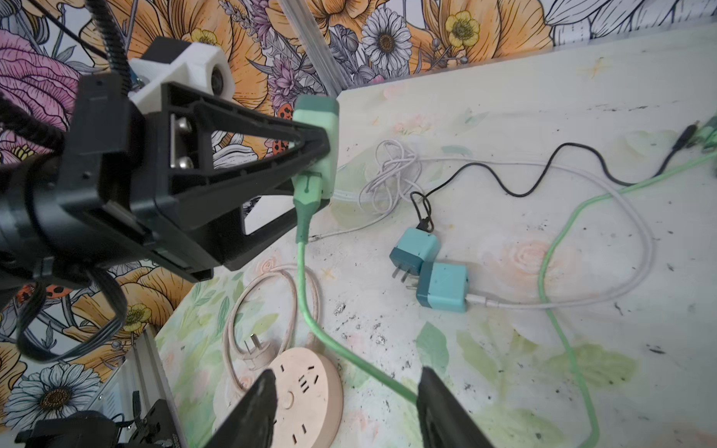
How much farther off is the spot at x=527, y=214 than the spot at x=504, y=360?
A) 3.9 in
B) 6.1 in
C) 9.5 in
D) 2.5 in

D)

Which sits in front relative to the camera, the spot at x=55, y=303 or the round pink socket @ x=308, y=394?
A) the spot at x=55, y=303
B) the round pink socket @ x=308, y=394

B)

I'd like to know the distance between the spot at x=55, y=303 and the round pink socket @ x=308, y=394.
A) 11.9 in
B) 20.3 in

B)

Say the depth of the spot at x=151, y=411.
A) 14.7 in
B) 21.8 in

A)

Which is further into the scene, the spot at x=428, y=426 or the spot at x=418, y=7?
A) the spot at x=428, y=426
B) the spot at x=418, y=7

B)

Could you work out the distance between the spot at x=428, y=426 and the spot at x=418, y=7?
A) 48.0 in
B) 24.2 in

B)

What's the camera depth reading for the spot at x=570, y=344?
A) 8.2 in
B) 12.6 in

A)

